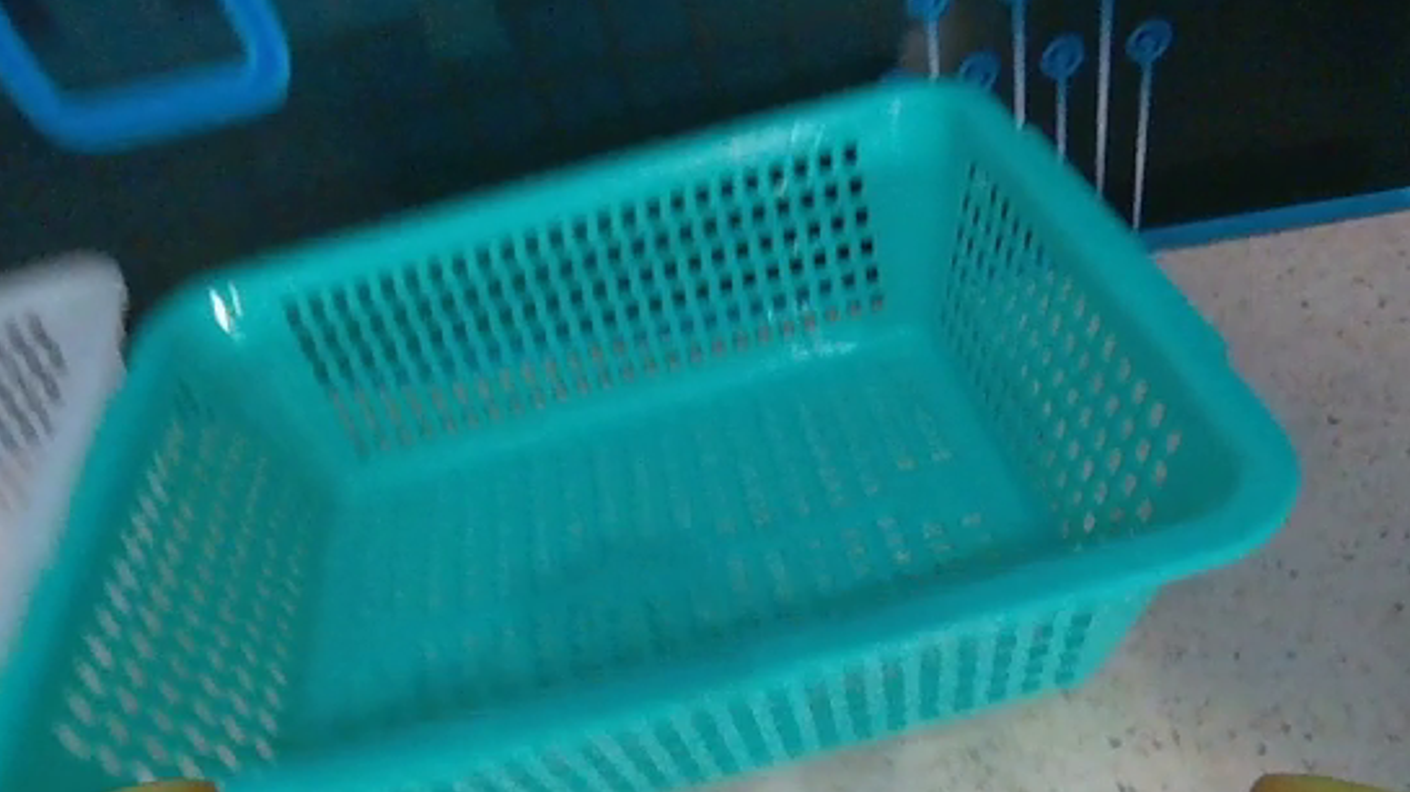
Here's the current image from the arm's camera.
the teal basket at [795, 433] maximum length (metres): 0.350
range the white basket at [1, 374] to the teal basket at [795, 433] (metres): 0.368
